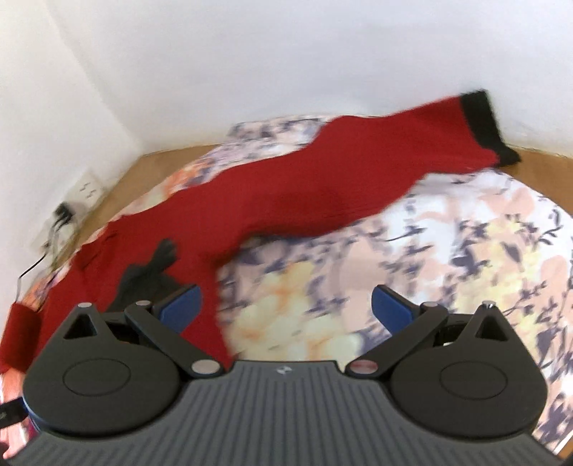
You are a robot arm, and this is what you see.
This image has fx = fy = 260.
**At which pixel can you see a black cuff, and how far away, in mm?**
480,118, 236 mm

